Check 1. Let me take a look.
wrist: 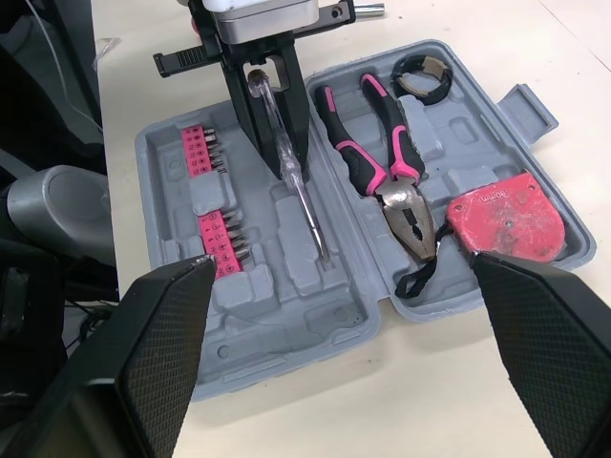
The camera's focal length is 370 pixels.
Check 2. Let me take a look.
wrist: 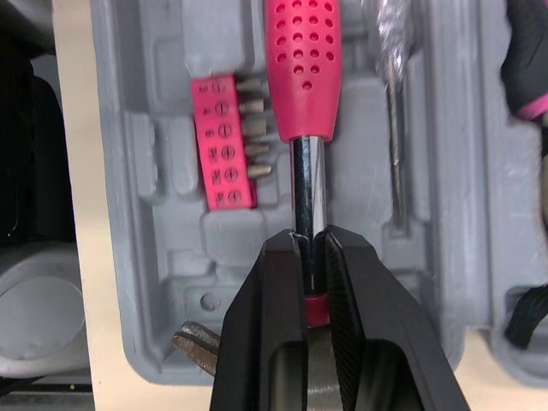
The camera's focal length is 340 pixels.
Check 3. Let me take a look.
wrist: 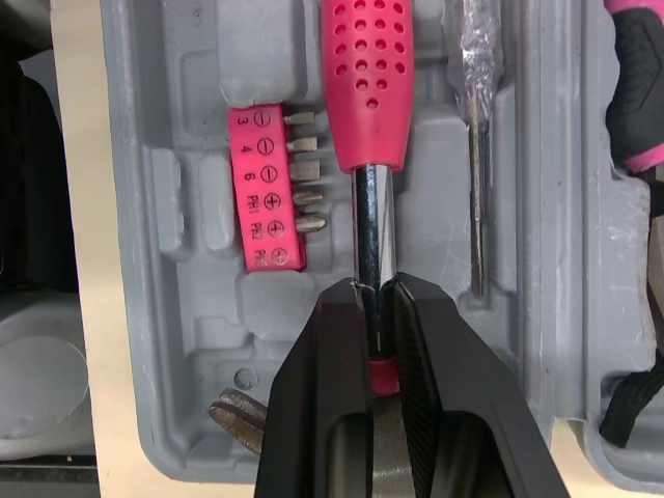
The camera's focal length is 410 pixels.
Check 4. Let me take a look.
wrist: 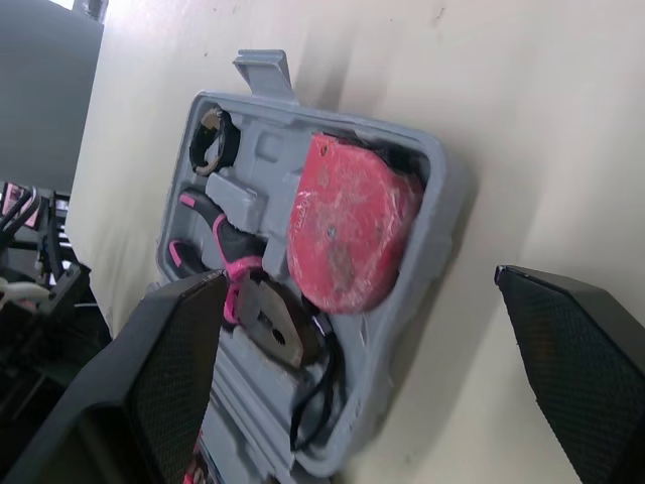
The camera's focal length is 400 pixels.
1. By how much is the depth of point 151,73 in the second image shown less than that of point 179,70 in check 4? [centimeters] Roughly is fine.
21
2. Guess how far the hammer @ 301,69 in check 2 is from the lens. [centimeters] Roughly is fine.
10
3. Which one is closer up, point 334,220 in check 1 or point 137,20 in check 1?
point 334,220 in check 1
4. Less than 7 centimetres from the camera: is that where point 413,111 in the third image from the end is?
Nope
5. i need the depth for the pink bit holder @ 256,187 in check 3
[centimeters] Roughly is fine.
12
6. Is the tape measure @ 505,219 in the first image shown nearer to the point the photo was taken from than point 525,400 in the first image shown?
Nope
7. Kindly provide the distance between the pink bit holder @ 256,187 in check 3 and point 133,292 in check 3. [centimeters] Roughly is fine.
5
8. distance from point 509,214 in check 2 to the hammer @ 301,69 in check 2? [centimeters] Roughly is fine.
8
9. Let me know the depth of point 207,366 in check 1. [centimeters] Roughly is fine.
21
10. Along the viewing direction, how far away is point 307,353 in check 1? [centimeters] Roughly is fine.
20
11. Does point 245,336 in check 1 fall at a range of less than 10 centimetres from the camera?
Nope
